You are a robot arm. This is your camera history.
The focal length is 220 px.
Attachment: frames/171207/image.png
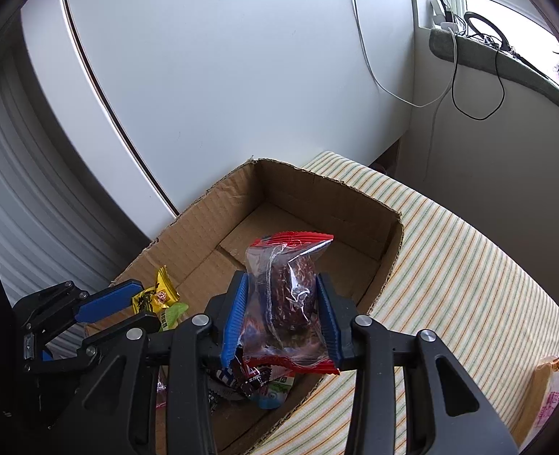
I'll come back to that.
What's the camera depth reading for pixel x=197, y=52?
approximately 13.7cm
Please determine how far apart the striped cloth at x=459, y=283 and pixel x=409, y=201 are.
approximately 10.7cm
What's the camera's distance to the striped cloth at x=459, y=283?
approximately 15.4cm
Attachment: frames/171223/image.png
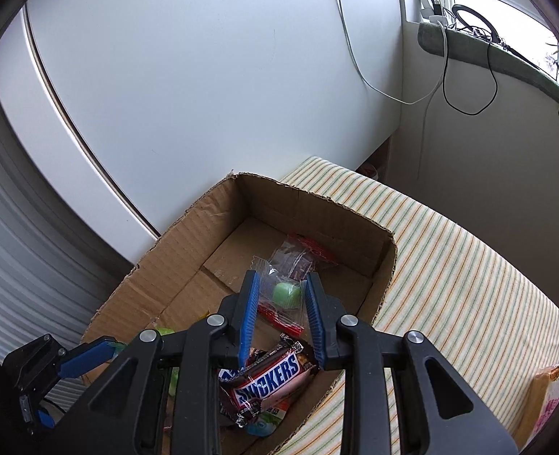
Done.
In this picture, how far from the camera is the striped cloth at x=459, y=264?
approximately 16.1cm
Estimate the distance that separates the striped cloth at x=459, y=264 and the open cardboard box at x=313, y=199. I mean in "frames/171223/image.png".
approximately 15.8cm
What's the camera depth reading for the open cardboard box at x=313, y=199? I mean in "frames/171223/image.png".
approximately 16.8cm
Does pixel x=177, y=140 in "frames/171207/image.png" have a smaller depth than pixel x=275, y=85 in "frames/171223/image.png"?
yes
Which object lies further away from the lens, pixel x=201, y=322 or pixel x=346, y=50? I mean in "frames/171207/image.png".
pixel x=346, y=50
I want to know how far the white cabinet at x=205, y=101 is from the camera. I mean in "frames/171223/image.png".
approximately 16.7cm
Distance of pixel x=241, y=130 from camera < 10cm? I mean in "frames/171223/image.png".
no
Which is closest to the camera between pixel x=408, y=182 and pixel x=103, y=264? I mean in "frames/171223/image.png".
pixel x=103, y=264
